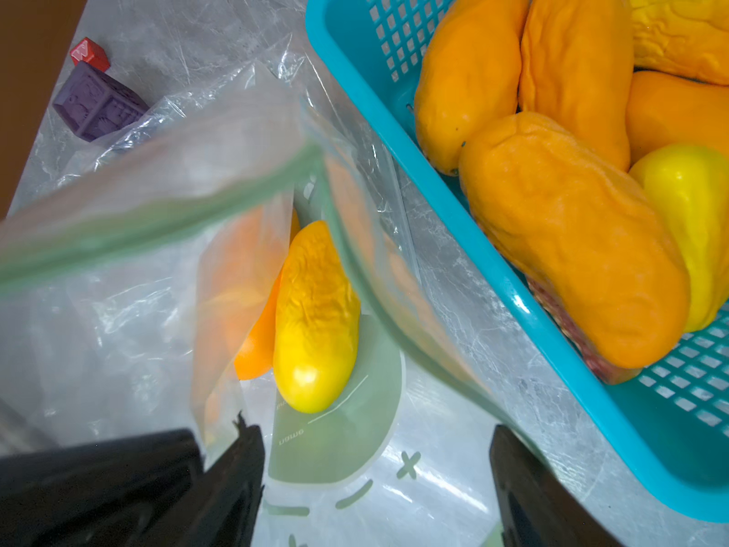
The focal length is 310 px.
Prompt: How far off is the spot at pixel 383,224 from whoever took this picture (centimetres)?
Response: about 28.5 centimetres

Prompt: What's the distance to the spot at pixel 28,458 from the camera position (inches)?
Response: about 2.7 inches

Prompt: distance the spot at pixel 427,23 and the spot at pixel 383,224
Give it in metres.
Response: about 0.156 metres

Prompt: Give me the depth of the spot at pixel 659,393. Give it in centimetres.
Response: about 18.9 centimetres

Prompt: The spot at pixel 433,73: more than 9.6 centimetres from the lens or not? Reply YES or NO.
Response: YES

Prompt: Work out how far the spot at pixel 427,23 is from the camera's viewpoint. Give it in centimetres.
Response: about 24.5 centimetres

